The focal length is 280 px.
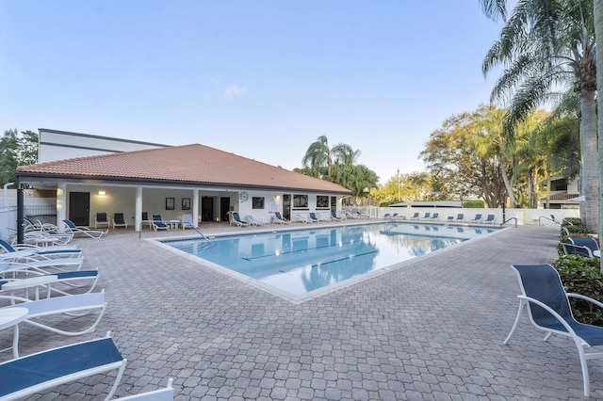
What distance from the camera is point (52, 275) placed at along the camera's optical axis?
4.70 metres

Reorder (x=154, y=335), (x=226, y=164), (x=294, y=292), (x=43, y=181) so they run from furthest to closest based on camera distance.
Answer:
1. (x=226, y=164)
2. (x=43, y=181)
3. (x=294, y=292)
4. (x=154, y=335)

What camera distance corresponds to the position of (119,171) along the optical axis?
14.3 meters

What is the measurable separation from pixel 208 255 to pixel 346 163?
24319mm

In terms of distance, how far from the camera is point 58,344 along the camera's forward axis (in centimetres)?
333

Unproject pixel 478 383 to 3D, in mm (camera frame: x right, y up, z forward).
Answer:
(1715, -1779, 2705)

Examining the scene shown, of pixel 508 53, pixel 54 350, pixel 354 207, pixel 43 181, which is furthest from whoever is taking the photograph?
pixel 354 207

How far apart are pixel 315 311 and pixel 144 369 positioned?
2.46 m

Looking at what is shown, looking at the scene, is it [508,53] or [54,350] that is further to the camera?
[508,53]

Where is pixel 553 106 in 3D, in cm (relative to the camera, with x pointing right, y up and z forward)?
(1221, 454, 1350)

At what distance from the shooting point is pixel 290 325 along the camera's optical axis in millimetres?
3953

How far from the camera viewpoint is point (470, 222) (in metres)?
24.7

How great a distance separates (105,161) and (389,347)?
57.7 ft

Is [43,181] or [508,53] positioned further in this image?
[43,181]

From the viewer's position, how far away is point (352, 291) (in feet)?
18.2

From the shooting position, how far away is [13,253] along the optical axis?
618 centimetres

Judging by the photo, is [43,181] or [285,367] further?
[43,181]

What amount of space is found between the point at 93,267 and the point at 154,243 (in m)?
4.12

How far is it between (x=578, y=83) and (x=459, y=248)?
22.3 feet

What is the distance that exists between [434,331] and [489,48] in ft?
38.6

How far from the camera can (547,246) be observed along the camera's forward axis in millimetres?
11453

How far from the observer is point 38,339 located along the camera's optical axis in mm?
3488

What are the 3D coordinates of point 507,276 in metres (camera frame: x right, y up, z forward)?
(5.01, -1.85, 6.79)
